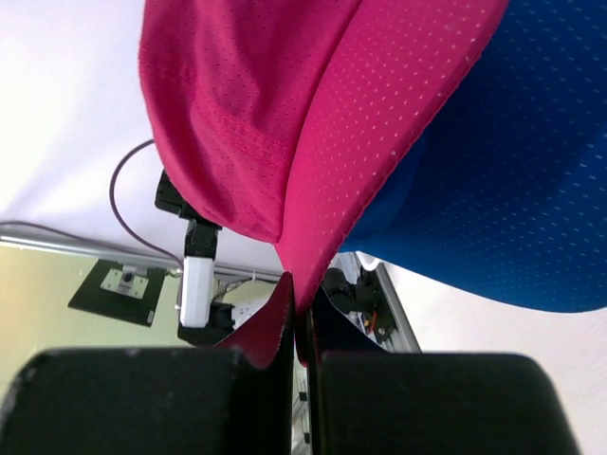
measured depth of the spot at (41, 324): 908mm
nearer to lens (the spot at (361, 293) / the spot at (593, 355)): The spot at (593, 355)
lens-to-spot at (287, 263) distance: 140mm
the spot at (40, 86) depth from viewpoint: 764mm
camera depth of the spot at (72, 237): 1041mm
measured depth of the spot at (127, 303): 1062mm
the spot at (72, 237) / the spot at (287, 263) distance: 1116mm
3D dist the spot at (593, 355) to the spot at (40, 86): 1038mm
